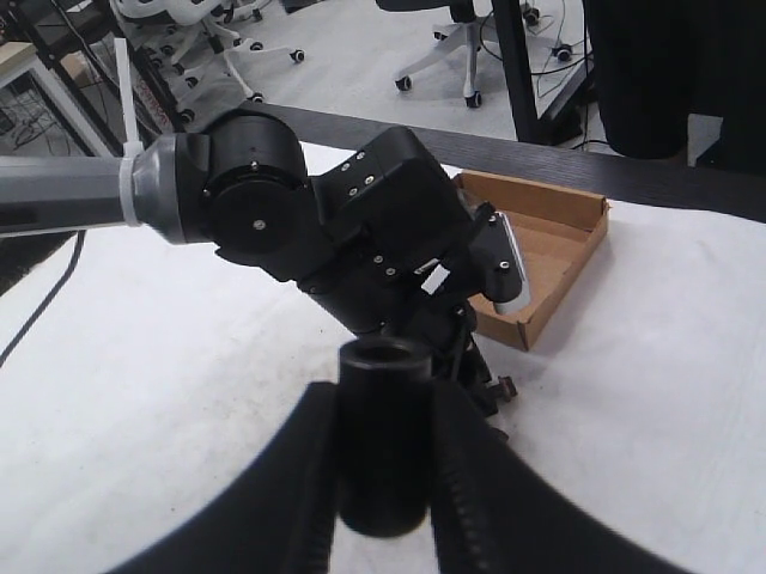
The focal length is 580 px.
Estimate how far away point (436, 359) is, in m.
0.38
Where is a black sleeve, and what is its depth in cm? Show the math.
Position in the image: (384, 455)
Edges: (385, 336), (385, 537)
Size in pixels = 537 - 336 = 201 px
Real size ~ 3.7 cm
Depth = focal length * real size / size in pixels = 580 * 3.7 / 201 = 10.7 cm
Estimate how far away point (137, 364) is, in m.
0.62
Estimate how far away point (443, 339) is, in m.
0.37
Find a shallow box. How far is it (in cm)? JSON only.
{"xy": [545, 258], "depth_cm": 54.2}
